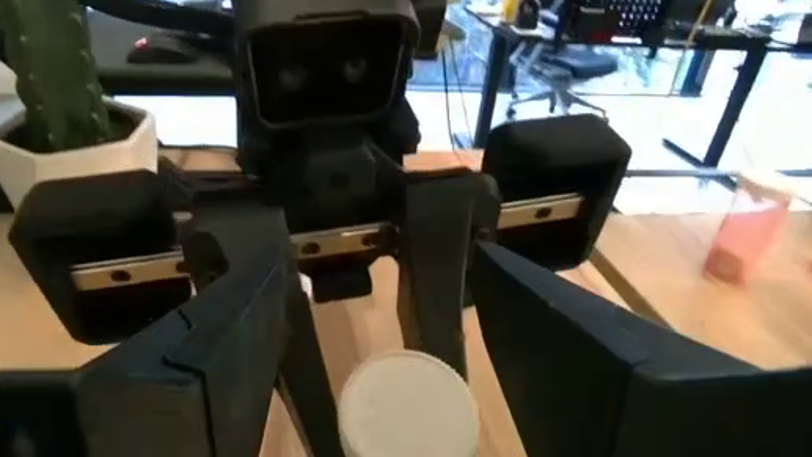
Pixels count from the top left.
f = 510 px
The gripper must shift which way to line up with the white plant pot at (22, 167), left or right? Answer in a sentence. To reach the white plant pot at (22, 167), the hand has to go left.
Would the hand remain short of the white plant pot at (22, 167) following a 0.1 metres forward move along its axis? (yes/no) yes
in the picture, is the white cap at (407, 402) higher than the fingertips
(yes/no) No.
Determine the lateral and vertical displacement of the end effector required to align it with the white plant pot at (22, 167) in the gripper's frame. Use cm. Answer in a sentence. In the gripper frame, pointing the fingers straight at the white plant pot at (22, 167) calls for a shift of 26.8 centimetres left and 8.2 centimetres down.
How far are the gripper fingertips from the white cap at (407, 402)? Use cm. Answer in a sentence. The gap from the gripper tips to the white cap at (407, 402) is around 2.8 centimetres.
